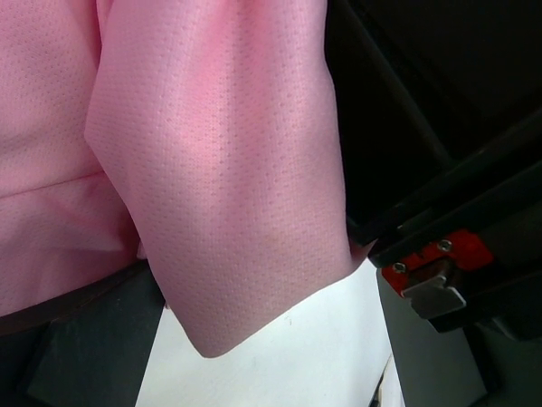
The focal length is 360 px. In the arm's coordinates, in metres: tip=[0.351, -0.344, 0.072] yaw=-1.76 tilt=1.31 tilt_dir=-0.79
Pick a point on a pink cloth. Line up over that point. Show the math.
Pink cloth: at (202, 108)
Going straight down, the gripper lands at: (182, 259)
Gap right in the picture ≈ -0.082 m, ignoring height (the point only appears right of the landing spot because of the viewpoint)
Gap up in the picture ≈ 0.035 m
Picture right, in the arm's axes = (cos(yaw), sin(yaw)) = (cos(-1.76), sin(-1.76)) = (-0.188, -0.982)
Picture up, in the arm's axes = (-sin(yaw), cos(yaw)) = (0.982, -0.188)
Move = gap right * picture right + gap up * picture up = -0.082 * (-0.188, -0.982) + 0.035 * (0.982, -0.188) = (0.050, 0.074) m
Target = tip + move = (0.351, -0.344) + (0.050, 0.074) = (0.401, -0.270) m
Length of the move = sqrt(0.050^2 + 0.074^2) = 0.089 m
Lined up before moving (within 0.02 m)? 0.089 >= 0.02, so no
